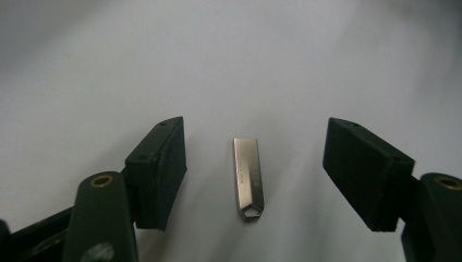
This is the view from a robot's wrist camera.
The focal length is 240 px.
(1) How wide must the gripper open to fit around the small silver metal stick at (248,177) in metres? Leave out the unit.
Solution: 0.012
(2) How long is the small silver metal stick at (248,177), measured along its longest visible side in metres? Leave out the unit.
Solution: 0.040
